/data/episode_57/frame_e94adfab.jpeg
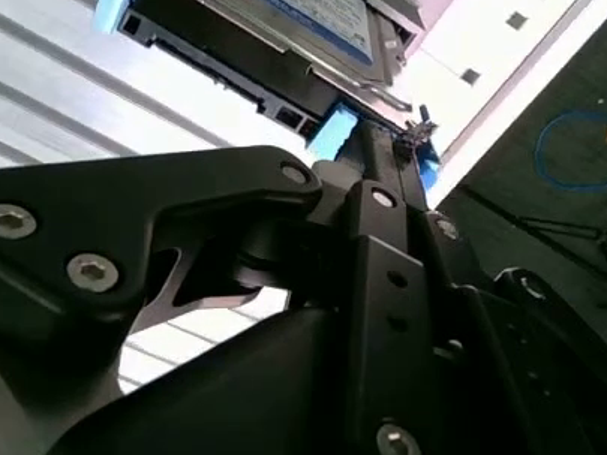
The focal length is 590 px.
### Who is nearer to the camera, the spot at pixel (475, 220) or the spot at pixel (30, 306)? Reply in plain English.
The spot at pixel (30, 306) is the nearer one.

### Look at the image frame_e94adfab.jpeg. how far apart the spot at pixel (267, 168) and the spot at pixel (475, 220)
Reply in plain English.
Straight line: 53 in.

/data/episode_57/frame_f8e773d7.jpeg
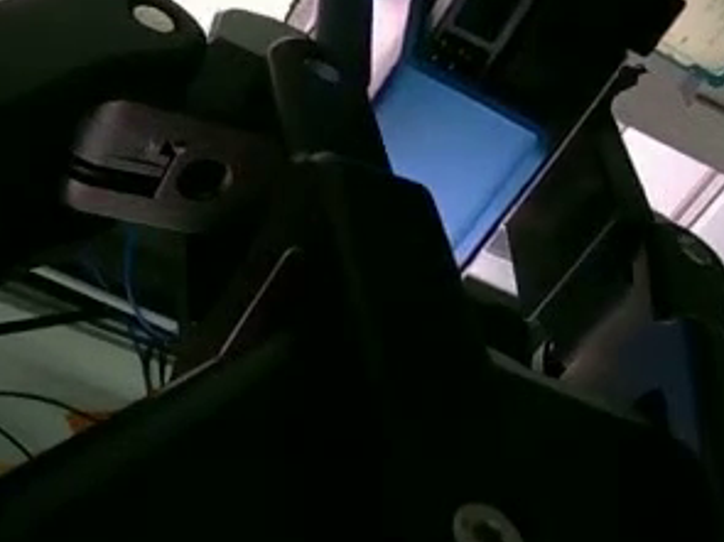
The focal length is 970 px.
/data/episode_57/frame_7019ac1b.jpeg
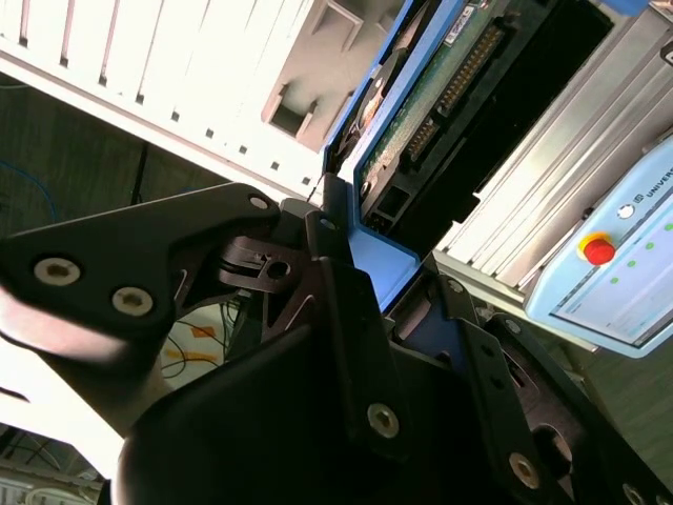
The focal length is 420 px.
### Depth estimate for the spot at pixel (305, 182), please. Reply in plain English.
About 19 in from the camera.

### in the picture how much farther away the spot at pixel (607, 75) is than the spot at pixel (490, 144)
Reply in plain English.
The spot at pixel (607, 75) sits 12 in further back.

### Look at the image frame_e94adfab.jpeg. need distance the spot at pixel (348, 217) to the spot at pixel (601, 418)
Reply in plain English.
Roughly 2 in in a straight line.

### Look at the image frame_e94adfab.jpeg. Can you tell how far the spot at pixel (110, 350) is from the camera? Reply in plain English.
Its depth is about 3 in.

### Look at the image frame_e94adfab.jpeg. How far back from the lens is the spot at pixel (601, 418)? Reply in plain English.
I'd estimate 4 in.

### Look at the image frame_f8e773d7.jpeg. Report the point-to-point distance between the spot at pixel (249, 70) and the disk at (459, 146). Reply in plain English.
Roughly 1 in in a straight line.

